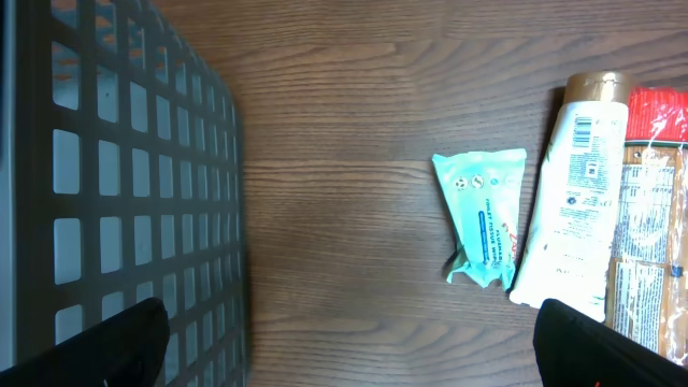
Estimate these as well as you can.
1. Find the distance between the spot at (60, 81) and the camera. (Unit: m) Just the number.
0.138
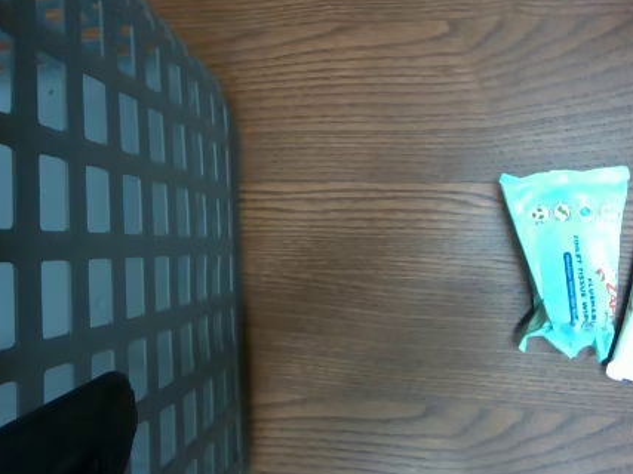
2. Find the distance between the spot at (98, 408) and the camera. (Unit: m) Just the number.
0.084
